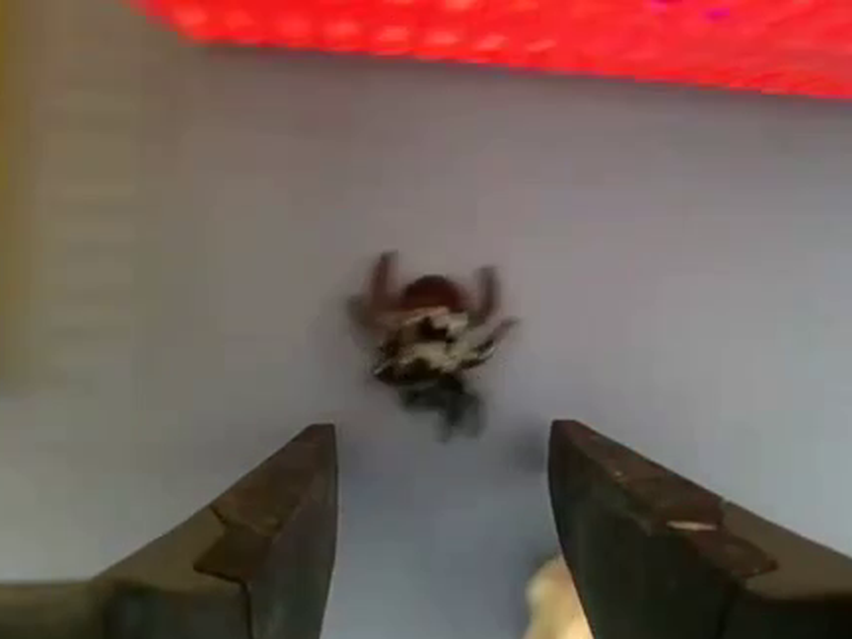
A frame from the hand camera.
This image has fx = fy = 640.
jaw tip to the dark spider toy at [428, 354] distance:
1.9 cm
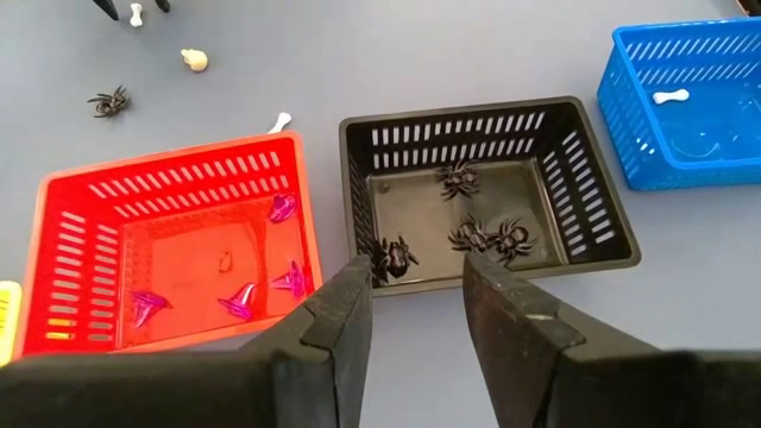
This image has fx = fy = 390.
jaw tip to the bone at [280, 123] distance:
22.8 cm
